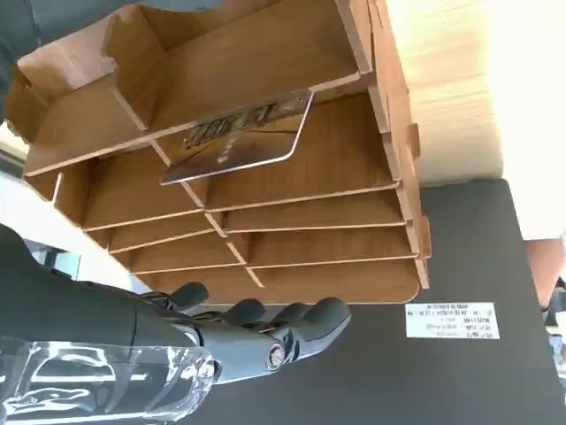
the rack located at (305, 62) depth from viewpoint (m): 0.15
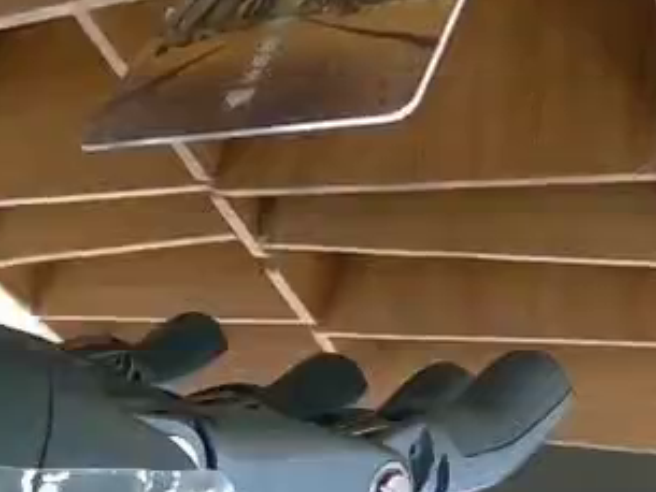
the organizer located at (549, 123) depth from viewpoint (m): 0.16
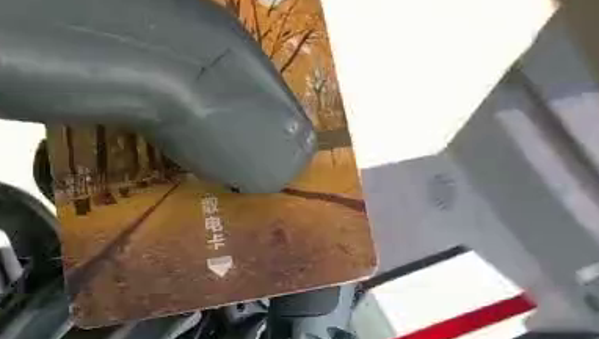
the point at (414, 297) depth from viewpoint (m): 3.61
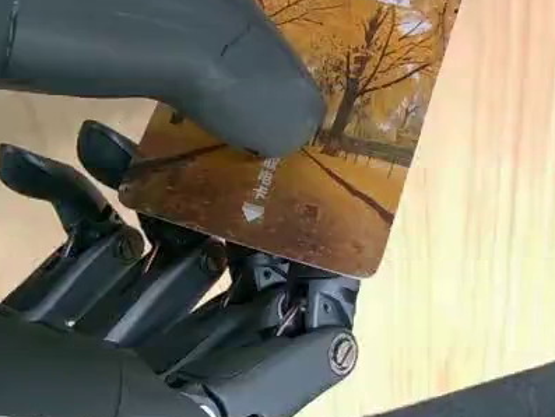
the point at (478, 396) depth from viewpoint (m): 1.32
